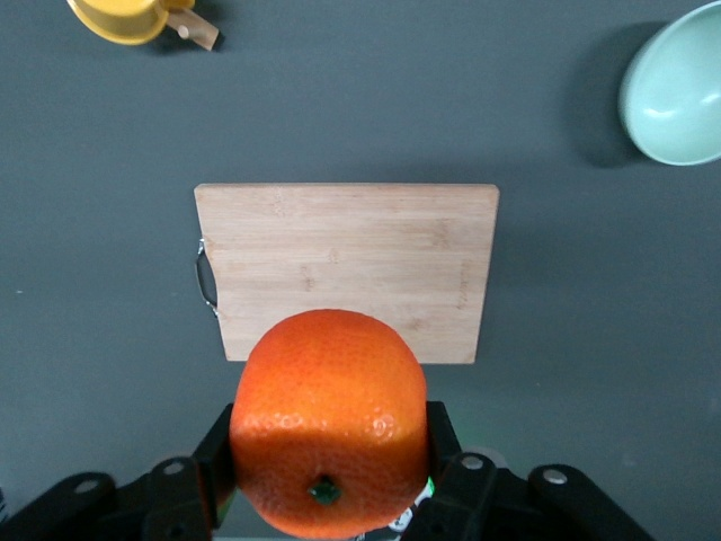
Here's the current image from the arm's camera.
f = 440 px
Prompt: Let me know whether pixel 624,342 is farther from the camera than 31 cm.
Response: Yep

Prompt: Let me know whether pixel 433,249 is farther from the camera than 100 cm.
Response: Nope

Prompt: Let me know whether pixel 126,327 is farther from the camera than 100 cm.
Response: Nope

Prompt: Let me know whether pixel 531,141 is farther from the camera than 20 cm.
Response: Yep

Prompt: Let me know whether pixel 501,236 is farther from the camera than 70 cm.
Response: Nope

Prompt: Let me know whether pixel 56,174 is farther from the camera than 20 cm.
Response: Yep

